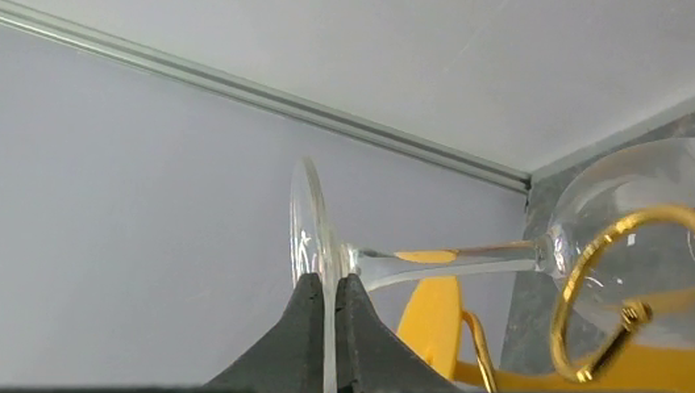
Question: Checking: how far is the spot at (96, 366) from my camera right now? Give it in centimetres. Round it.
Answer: approximately 79 centimetres

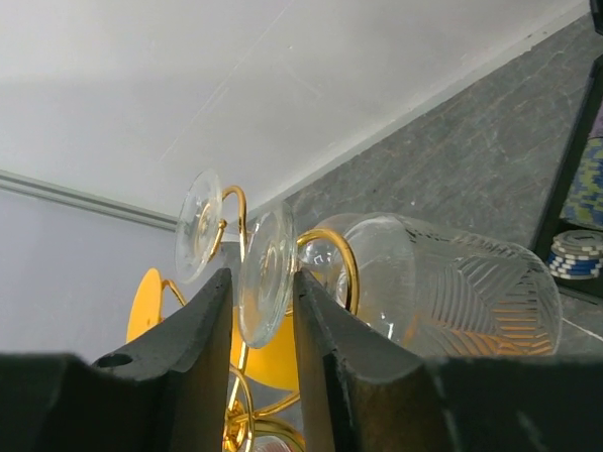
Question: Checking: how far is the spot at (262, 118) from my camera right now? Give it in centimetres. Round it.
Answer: approximately 68 centimetres

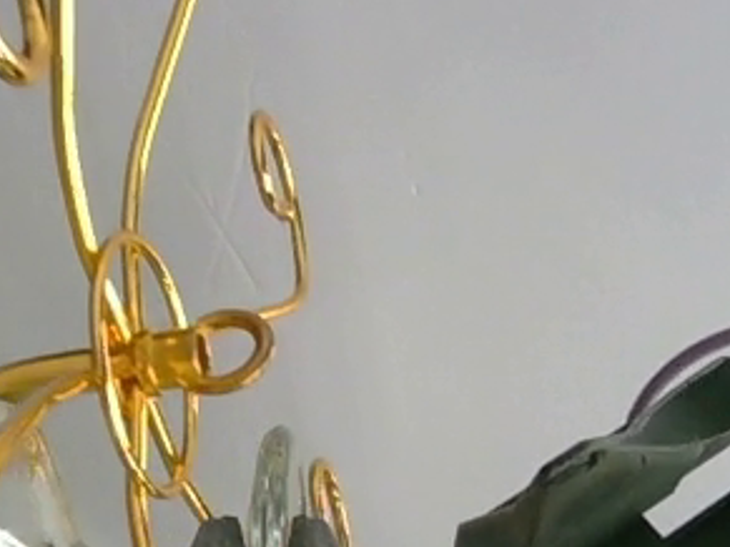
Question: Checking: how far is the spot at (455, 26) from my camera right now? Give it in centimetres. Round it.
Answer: approximately 67 centimetres

